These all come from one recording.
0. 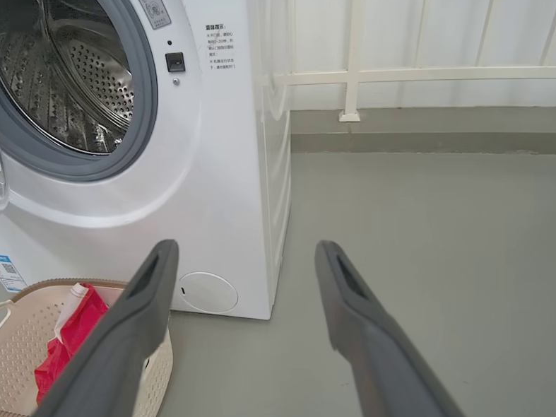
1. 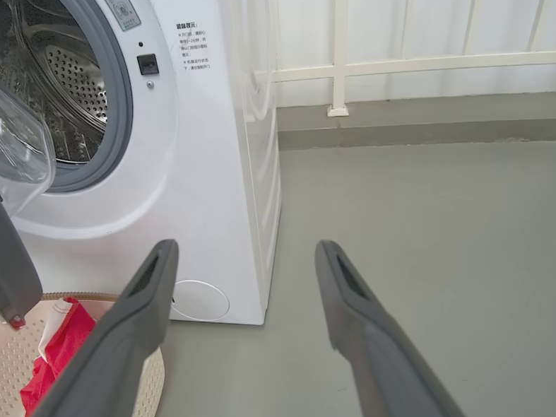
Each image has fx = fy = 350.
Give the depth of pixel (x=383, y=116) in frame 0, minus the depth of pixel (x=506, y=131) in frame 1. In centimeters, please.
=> 18.7
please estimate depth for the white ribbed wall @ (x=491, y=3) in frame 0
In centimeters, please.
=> 109.8
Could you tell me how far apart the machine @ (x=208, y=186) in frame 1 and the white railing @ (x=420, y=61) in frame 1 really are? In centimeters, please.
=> 104.6
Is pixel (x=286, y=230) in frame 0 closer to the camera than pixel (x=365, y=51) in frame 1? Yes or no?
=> Yes
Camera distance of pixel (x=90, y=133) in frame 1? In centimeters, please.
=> 78.7
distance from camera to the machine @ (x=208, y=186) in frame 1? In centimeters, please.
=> 45.2
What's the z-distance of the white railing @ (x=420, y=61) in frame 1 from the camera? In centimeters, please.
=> 121.4
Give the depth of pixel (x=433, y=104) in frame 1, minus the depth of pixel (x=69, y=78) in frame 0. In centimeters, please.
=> 52.2
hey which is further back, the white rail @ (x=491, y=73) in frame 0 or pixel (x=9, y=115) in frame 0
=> white rail @ (x=491, y=73) in frame 0
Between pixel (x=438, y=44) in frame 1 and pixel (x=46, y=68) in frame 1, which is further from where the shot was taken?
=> pixel (x=438, y=44) in frame 1
